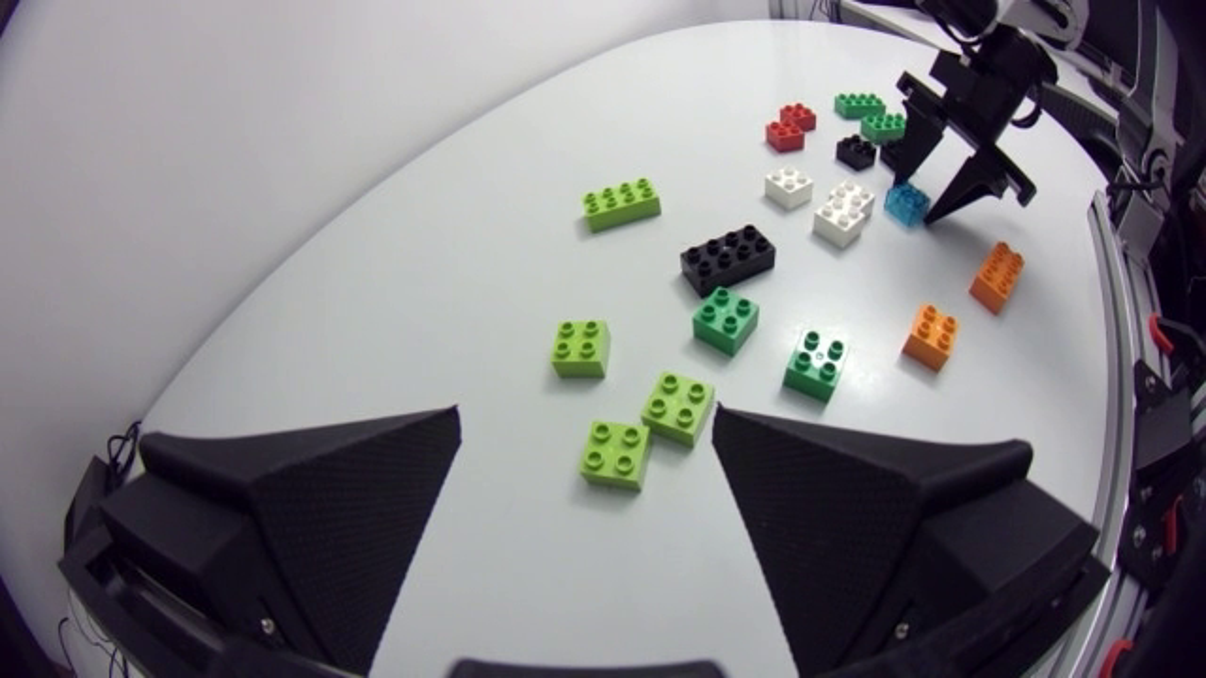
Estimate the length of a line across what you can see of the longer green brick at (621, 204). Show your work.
Physical span: about 6.4 cm
Opposite edges: (584, 215), (656, 194)
Span in the image = sqrt((656 - 584)^2 + (215 - 194)^2) = 75 px
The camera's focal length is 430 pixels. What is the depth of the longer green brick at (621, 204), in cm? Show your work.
Distance from the camera = focal length * physical span / span in the image = 430 * 6.4 / 75 = 36.7 cm
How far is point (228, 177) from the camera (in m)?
0.417
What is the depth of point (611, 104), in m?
0.549
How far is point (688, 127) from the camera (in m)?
0.457
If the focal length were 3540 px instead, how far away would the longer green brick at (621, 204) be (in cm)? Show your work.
Distance from the camera = focal length * physical span / span in the image = 3540 * 6.4 / 75 = 302.1 cm
